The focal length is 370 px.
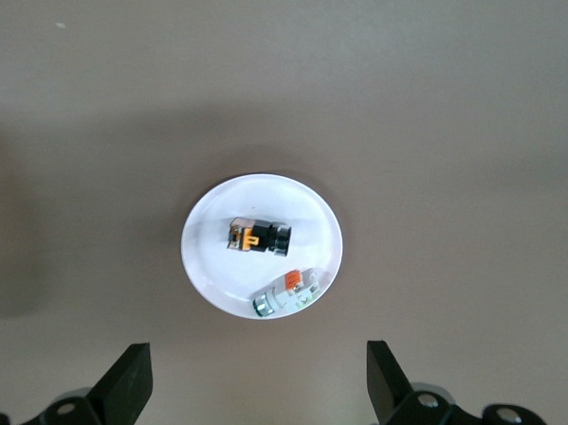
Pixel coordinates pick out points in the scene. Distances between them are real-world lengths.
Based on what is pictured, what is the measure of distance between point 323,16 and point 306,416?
52.4 cm

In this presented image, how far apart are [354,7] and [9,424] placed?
389 millimetres

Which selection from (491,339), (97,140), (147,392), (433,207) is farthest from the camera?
(491,339)

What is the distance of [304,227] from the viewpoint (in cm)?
42.9

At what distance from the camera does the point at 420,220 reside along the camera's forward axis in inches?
17.06

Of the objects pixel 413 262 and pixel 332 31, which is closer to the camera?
pixel 332 31

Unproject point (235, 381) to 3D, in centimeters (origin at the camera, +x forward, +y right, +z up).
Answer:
(50.7, -6.8, -23.7)

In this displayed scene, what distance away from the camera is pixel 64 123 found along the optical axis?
38.2 cm

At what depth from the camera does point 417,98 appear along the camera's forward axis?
0.386 metres

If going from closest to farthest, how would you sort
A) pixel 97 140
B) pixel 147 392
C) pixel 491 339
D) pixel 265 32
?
pixel 147 392, pixel 265 32, pixel 97 140, pixel 491 339

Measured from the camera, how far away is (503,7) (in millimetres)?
358

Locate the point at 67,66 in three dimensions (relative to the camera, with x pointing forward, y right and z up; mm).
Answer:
(364, -216, 146)

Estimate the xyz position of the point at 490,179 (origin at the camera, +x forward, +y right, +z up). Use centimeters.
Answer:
(41.8, 23.7, 3.8)

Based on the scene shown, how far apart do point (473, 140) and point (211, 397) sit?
0.476 metres

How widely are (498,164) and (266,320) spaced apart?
0.334m

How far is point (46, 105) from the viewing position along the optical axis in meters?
0.375

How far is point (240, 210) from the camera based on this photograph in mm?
419

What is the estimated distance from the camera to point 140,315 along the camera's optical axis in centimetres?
46.5

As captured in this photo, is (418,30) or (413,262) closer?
(418,30)

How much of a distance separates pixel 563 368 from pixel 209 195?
0.552 m

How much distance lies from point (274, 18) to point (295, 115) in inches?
3.70

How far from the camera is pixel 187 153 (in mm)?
398
